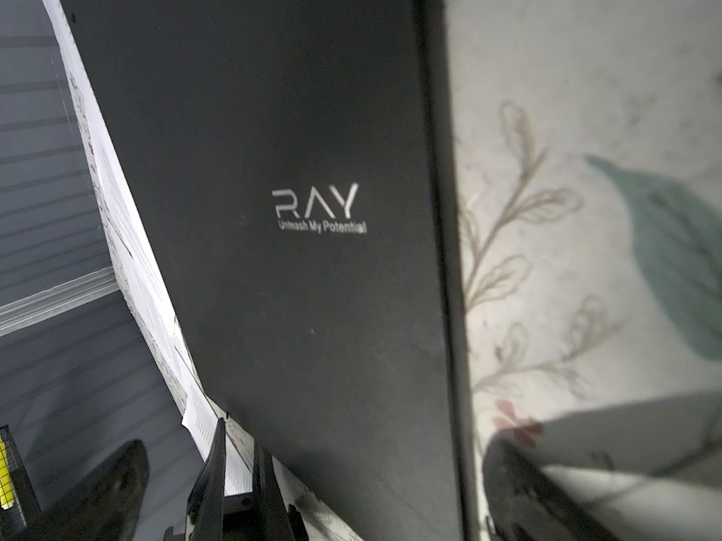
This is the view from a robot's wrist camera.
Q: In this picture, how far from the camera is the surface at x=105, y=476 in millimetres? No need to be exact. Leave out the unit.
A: 70
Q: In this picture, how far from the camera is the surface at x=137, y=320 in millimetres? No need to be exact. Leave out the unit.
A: 716
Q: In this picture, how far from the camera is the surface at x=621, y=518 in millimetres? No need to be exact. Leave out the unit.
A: 82
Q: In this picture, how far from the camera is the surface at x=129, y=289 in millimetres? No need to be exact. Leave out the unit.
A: 621
